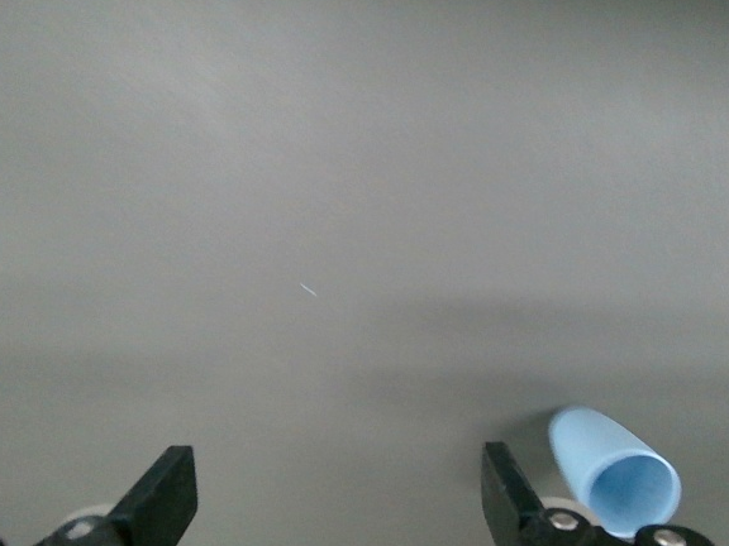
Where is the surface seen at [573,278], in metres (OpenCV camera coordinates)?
(0.197, 0.006, 0.457)

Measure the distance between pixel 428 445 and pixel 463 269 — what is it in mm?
182

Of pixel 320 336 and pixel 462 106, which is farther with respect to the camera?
pixel 320 336

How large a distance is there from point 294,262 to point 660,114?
351 millimetres

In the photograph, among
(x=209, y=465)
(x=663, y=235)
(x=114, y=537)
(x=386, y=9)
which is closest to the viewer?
(x=114, y=537)

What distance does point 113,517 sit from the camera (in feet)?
0.37

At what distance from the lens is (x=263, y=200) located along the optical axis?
44.2 centimetres

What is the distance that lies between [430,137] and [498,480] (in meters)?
0.35

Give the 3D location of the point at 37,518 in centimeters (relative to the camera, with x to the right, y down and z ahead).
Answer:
(-33.9, 25.5, 50.0)

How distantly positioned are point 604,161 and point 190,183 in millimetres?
370

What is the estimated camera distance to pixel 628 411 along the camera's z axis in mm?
482

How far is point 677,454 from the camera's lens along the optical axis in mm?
491

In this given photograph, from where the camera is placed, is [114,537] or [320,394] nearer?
[114,537]

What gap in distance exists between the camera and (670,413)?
0.48 m

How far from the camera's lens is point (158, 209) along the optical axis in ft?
1.45

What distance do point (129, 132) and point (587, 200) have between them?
411 mm

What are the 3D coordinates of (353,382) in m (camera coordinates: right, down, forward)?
(-0.010, 0.107, 0.474)

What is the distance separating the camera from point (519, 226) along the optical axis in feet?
1.47

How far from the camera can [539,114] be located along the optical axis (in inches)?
16.93

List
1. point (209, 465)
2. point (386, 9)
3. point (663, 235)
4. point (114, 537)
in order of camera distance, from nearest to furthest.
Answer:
point (114, 537) < point (386, 9) < point (663, 235) < point (209, 465)

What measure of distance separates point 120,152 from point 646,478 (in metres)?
0.54

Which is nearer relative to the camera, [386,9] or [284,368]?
[386,9]

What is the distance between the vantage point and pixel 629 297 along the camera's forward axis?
461 millimetres
